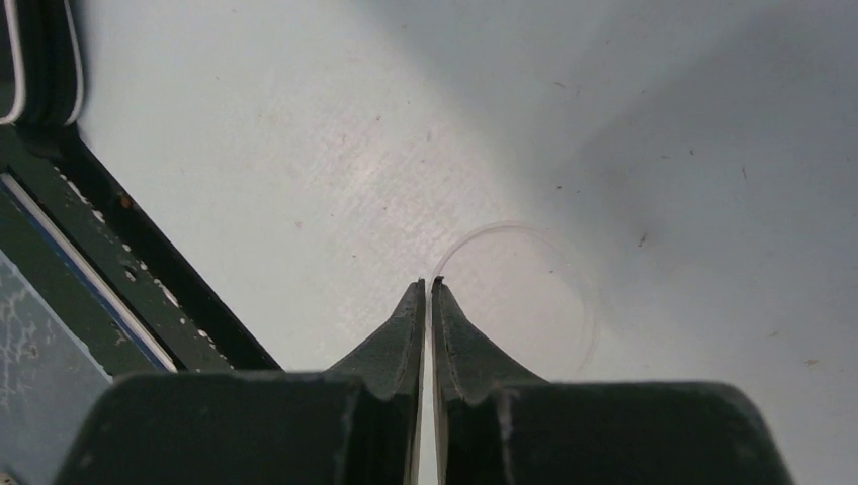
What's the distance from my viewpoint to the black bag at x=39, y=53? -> approx. 9.6in
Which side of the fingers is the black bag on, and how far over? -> 8.6in to the left
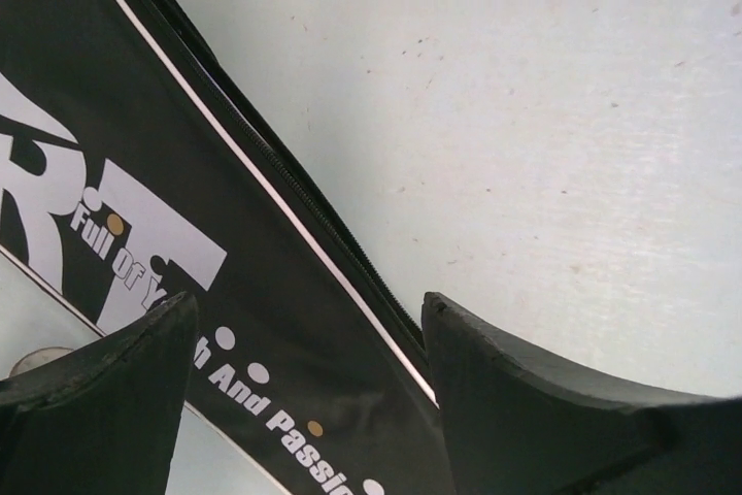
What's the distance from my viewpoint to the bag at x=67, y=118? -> approx. 9.0in
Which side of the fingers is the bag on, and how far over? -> 5.0in to the left
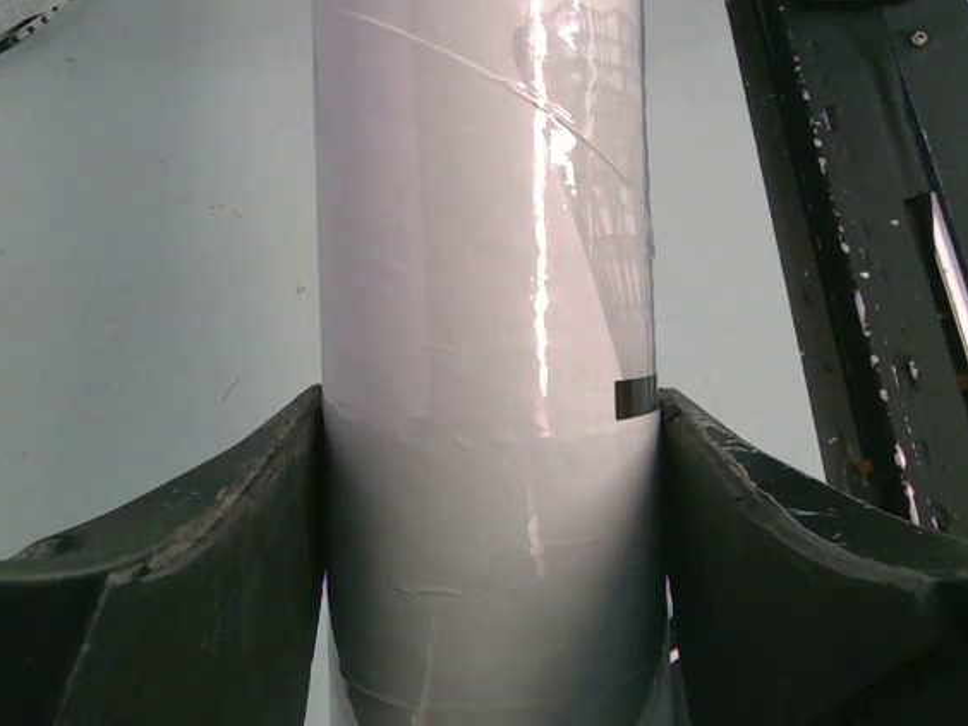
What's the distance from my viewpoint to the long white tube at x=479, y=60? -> approx. 4.3in
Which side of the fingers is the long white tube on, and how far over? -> 0.1in to the left
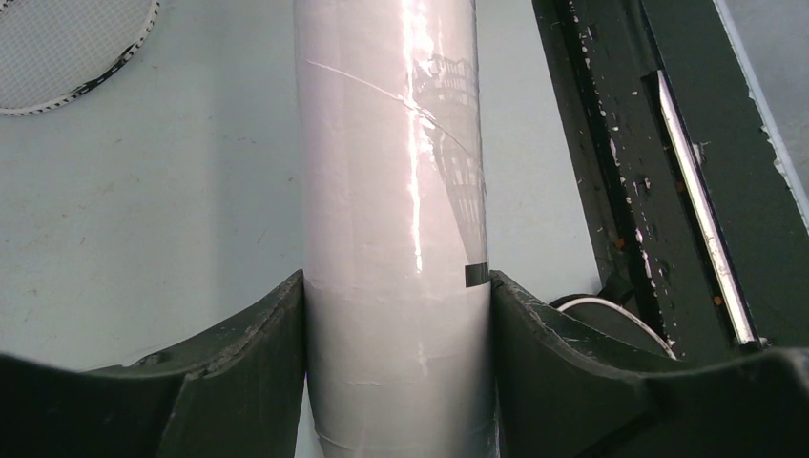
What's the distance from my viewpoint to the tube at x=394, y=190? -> approx. 4.3in
